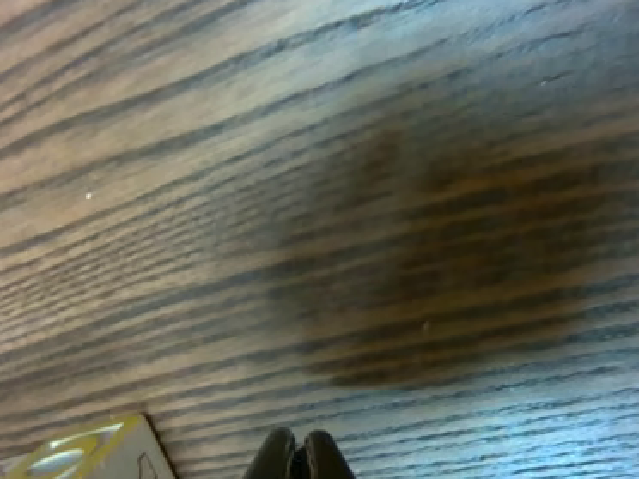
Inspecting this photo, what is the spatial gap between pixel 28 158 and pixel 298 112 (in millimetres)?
60

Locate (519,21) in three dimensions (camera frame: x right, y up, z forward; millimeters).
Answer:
(31, 34, 89)

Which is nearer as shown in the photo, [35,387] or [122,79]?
[122,79]

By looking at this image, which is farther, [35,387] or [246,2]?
[35,387]

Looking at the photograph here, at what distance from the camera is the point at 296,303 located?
0.355 ft

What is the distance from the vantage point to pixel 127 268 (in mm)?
115

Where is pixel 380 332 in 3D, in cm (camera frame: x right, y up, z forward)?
(1.1, -1.8, 10.5)

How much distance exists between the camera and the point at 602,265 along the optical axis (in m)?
0.094

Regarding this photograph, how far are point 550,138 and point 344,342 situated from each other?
0.051 meters

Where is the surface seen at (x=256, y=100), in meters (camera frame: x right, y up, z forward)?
(-0.011, 0.025, 0.101)

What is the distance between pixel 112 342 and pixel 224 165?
0.159 ft

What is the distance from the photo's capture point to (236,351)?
11.4cm

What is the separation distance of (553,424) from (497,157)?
0.050 m

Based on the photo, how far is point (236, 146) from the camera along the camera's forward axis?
0.104m

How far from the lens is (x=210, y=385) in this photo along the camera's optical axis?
11.7 centimetres

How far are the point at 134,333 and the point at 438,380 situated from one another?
2.53 inches

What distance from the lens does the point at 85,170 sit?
0.370 feet

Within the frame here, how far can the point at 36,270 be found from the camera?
12.1 centimetres

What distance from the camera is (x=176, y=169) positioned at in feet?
0.354
